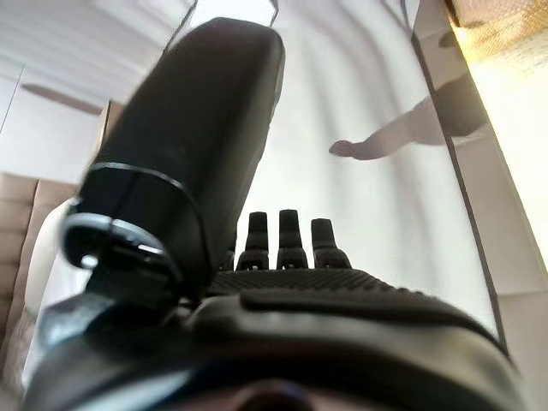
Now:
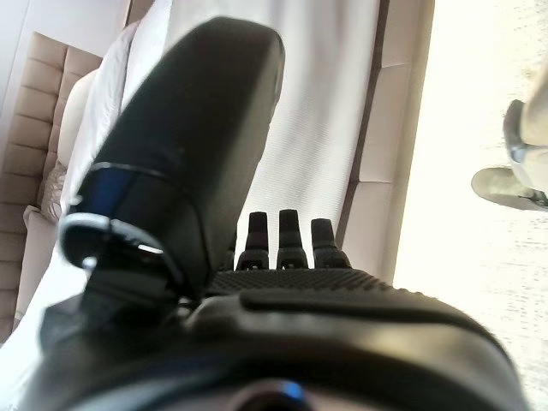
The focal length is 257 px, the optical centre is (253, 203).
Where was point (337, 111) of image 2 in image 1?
[436, 206]
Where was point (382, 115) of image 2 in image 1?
[485, 198]
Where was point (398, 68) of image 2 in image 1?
[476, 140]
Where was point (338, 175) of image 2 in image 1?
[475, 295]
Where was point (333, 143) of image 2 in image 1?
[449, 250]
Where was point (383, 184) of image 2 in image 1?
[535, 292]
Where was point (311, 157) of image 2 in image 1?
[434, 280]
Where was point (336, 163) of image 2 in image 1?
[465, 278]
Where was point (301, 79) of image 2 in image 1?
[381, 176]
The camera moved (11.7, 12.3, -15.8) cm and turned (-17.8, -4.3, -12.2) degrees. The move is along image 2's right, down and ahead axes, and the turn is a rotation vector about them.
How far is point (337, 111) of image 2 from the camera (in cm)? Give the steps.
Match in image 1: (436, 206)
Lens distortion: small
Corrected for the turn = (436, 206) rotated by (17.8, 4.3, 12.2) degrees = (475, 167)
Disparity in x = 475 - 337 = 138 px
Pixels from centre = 475 - 253 = 222 px
Depth = (focal length * move right - pixels from centre * move ahead) / disparity = (257 * 11.7 - 222 * (-15.8)) / 138 = (3006.9 - (-3507.6)) / 138 = 6514.5 / 138 = 47.2 cm
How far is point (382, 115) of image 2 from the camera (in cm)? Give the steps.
Match in image 1: (485, 198)
Lens distortion: small
Corrected for the turn = (485, 198) rotated by (17.8, 4.3, 12.2) degrees = (533, 170)
Disparity in x = 533 - 382 = 151 px
Pixels from centre = 533 - 253 = 280 px
Depth = (focal length * move right - pixels from centre * move ahead) / disparity = (257 * 11.7 - 280 * (-15.8)) / 151 = (3006.9 - (-4424)) / 151 = 7430.9 / 151 = 49.2 cm
